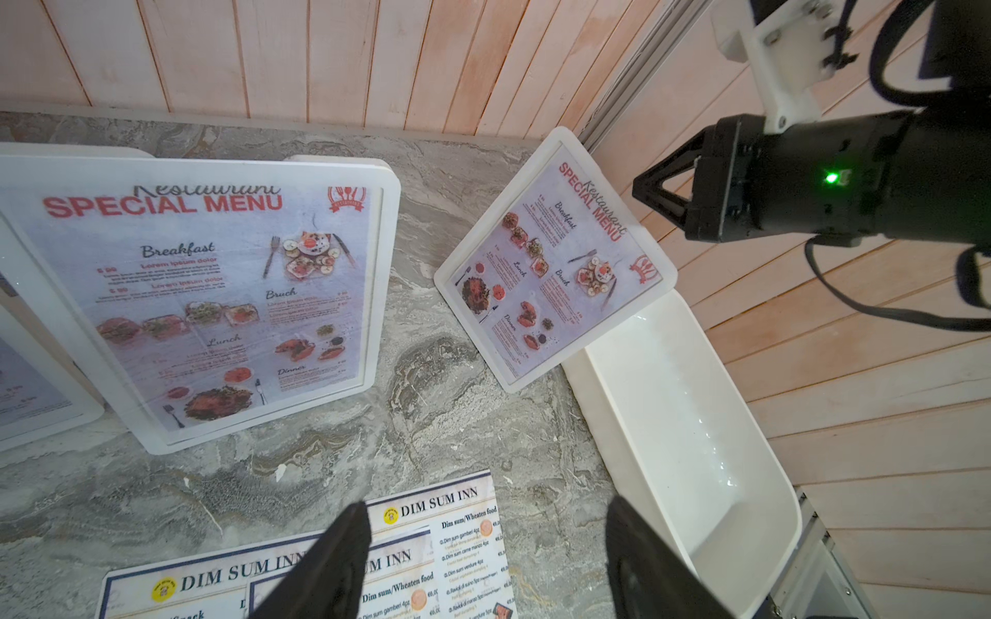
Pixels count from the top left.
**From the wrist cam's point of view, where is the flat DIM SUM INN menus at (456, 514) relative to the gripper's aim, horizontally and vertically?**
left 2.9 cm, then down 22.0 cm

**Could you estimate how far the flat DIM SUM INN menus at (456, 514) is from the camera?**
33.2 cm

